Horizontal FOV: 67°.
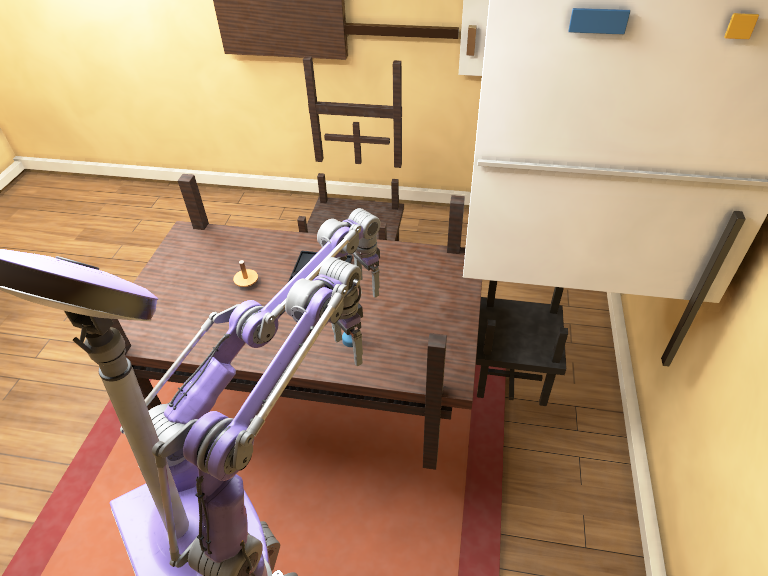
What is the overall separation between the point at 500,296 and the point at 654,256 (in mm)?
1522

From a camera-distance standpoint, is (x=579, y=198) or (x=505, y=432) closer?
(x=579, y=198)

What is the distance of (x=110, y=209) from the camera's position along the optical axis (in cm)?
386.6

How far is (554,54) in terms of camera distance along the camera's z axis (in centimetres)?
133.2

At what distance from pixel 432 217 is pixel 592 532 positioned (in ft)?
6.87

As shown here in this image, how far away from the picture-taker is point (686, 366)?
2.06m

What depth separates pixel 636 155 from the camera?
1470 mm

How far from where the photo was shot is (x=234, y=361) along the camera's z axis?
6.212 ft

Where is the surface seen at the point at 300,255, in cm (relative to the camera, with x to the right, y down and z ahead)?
(-32.2, -12.5, 221.6)

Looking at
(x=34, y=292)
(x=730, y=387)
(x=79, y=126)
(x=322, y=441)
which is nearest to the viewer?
(x=34, y=292)

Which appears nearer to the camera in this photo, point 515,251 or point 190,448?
point 190,448

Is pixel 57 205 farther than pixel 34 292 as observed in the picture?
Yes

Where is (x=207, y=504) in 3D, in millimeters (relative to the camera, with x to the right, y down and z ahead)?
(-327, 401, 1065)

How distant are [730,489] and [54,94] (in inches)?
164.12

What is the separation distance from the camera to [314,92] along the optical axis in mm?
2633

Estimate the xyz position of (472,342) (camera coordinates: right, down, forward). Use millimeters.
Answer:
(296, 182, 1925)

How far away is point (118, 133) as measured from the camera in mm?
3845

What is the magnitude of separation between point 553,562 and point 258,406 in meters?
1.65

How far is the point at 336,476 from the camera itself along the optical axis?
2423 mm

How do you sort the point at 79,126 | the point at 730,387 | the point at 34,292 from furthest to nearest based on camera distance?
the point at 79,126 > the point at 730,387 > the point at 34,292

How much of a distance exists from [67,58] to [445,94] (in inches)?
91.34

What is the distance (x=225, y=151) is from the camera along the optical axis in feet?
12.45

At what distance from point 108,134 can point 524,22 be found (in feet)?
11.12
